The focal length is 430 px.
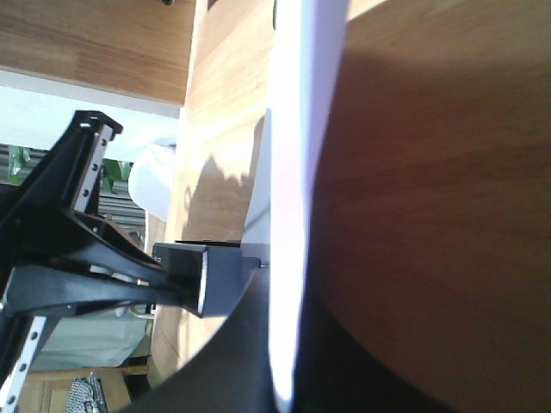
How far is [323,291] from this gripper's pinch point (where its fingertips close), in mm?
88

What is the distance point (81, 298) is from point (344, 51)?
0.540 ft

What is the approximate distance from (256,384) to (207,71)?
399mm

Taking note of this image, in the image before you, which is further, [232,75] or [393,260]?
[232,75]

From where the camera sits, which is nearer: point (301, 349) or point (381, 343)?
point (301, 349)

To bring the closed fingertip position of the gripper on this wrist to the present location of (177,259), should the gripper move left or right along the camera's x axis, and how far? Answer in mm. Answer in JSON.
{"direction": "left", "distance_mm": 45}

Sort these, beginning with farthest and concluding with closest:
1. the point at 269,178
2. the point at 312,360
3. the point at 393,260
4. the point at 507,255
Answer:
the point at 269,178, the point at 393,260, the point at 507,255, the point at 312,360

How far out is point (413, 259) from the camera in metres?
0.158

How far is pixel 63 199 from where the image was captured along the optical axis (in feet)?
0.616

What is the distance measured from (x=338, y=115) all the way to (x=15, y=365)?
0.192m

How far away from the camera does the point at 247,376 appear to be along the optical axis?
0.068m

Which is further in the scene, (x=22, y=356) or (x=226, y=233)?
(x=226, y=233)

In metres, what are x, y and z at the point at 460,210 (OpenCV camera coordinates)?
(0.060, 0.005, 0.142)

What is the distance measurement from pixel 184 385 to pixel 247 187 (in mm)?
242

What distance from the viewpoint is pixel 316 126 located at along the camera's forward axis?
73mm

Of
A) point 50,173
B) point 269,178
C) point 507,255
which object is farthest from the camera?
point 269,178

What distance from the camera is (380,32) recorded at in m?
0.184

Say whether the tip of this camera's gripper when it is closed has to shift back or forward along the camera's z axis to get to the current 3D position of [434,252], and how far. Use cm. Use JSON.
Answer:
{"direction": "forward", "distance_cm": 2.9}

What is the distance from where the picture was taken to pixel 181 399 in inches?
2.37

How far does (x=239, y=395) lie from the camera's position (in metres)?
0.062

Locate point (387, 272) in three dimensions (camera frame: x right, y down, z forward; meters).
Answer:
(0.043, 0.030, 0.168)

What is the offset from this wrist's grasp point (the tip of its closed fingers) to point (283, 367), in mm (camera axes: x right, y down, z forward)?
(1, 3, -39)

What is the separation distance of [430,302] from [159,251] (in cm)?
13.3

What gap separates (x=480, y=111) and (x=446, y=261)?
0.166ft

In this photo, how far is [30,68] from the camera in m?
0.442

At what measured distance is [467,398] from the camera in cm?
13.3

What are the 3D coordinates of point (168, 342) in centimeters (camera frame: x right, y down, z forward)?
(-10.9, 14.9, 43.3)
